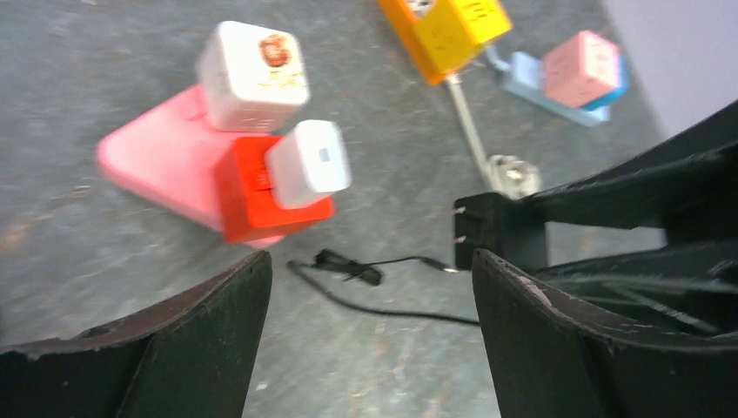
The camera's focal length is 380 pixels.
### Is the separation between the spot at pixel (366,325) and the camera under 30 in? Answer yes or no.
yes

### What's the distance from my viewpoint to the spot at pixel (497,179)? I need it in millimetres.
428 mm

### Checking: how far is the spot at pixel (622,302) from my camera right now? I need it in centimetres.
16.8 cm

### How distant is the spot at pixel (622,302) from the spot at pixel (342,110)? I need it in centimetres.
28.9 cm

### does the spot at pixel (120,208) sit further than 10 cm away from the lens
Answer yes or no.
yes

